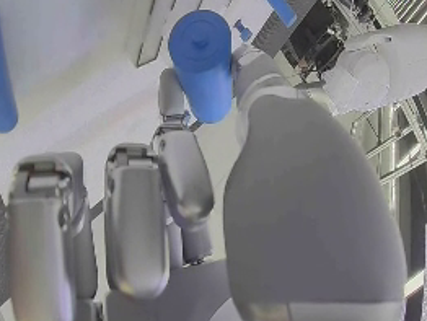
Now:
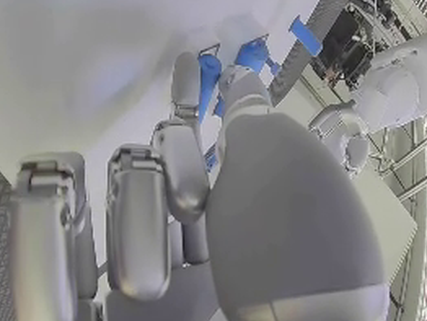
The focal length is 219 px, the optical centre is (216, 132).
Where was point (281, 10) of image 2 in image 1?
out of view
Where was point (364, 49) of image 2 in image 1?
[337, 44]
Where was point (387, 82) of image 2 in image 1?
[358, 64]
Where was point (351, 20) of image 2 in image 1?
[326, 14]
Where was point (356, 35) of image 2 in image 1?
[330, 28]
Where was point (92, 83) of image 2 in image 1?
out of view
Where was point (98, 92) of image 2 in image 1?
[50, 8]
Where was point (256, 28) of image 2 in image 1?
out of view
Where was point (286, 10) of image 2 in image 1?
out of view
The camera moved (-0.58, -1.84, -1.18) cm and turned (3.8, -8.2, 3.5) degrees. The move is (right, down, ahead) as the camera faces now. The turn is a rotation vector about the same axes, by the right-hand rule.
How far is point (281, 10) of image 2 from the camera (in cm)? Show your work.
In image 1: out of view, so can't triangulate
Estimated depth: about 20.1 cm
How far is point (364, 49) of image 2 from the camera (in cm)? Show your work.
In image 1: (337, 44)
Lens distortion: too large to triangulate
Estimated depth: about 149.9 cm
